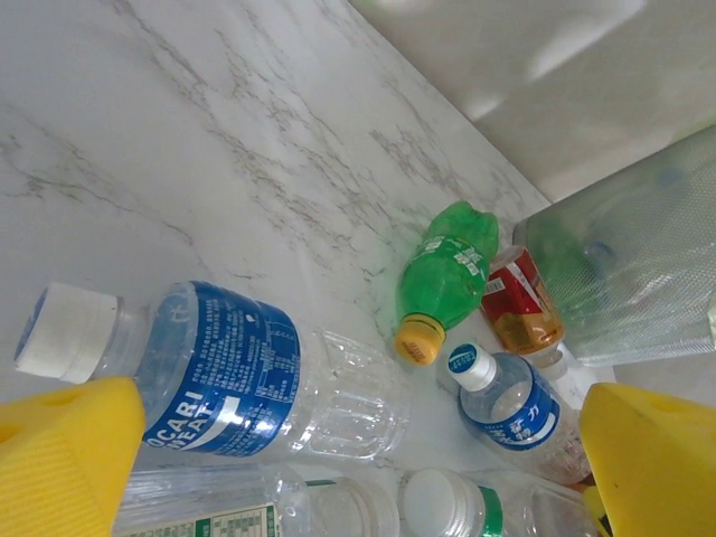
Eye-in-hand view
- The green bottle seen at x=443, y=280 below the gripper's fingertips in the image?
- no
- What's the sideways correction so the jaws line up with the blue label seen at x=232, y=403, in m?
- 0.045 meters left
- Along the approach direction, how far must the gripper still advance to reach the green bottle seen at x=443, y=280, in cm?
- 19.7 centimeters
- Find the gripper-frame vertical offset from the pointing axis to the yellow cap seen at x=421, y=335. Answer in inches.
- 4.1 inches down
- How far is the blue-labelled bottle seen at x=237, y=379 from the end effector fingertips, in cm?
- 7.2 centimeters
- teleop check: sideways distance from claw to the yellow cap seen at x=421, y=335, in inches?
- 1.5 inches right
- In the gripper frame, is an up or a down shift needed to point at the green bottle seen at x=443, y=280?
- down
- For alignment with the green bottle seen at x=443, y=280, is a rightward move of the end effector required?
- yes
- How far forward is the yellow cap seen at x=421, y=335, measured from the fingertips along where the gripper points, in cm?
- 15.7 centimeters
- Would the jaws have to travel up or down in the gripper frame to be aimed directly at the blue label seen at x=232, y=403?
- down
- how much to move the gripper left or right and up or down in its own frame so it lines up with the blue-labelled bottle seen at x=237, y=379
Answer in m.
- 0.043 meters left, 0.037 meters down
